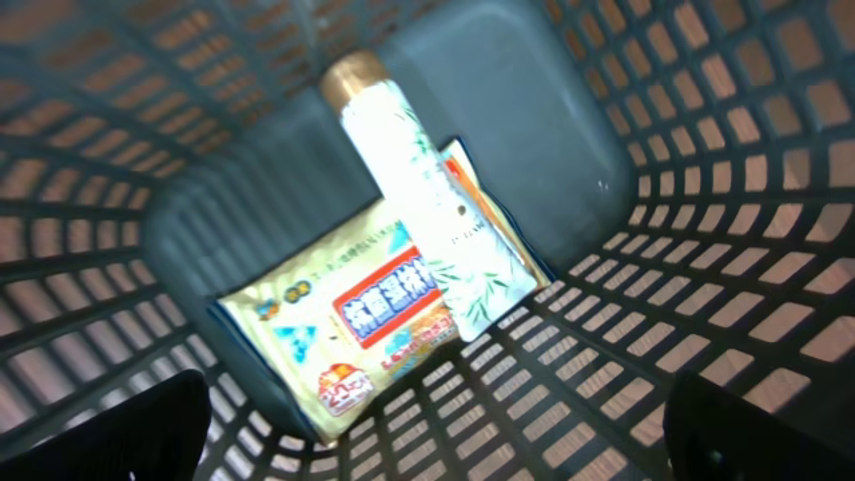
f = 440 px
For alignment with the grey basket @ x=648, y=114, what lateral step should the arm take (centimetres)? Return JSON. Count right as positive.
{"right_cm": 16.6}

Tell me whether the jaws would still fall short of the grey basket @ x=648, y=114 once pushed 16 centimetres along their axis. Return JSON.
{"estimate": true}

